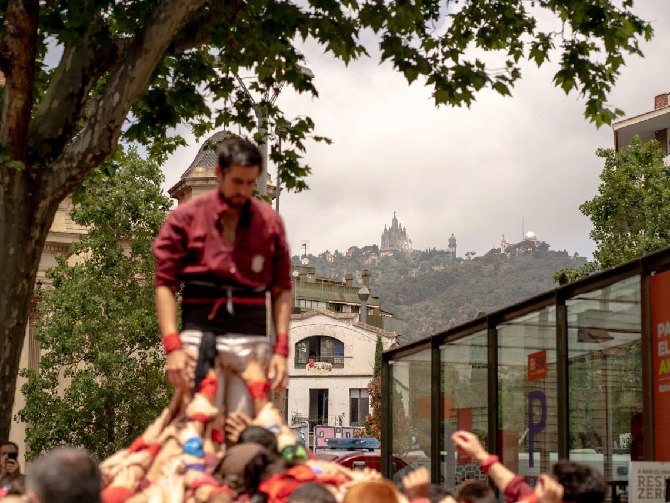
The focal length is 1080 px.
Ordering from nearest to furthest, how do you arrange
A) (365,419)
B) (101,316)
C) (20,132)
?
(20,132)
(101,316)
(365,419)

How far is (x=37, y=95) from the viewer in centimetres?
1342

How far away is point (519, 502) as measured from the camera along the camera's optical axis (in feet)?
15.5

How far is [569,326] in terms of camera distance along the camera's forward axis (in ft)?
40.4

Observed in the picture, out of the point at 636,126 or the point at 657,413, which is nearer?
the point at 657,413

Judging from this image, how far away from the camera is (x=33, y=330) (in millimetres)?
36016

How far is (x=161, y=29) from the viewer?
10.2 metres

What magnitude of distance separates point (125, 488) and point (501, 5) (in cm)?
867

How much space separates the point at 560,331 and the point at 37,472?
9.85 m

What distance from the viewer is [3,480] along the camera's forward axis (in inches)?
337

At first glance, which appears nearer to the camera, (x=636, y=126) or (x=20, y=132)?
(x=20, y=132)

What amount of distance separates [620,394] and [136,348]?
20618mm

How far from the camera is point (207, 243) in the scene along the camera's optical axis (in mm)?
5789

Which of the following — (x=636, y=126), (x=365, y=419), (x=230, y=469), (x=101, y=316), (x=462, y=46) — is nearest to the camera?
(x=230, y=469)

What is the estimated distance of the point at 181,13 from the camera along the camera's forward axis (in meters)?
10.2

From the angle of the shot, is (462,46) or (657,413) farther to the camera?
(462,46)

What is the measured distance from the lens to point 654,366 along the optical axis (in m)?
10.5

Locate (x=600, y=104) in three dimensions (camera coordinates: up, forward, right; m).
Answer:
(1.57, 11.47, 2.84)

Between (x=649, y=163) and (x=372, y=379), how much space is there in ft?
147

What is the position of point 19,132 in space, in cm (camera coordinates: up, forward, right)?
(113, 1030, -301)

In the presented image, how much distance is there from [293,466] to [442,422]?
12.1 meters

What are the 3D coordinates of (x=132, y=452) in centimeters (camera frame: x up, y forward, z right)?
(-104, 561, -105)

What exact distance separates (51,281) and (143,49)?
27.5 meters
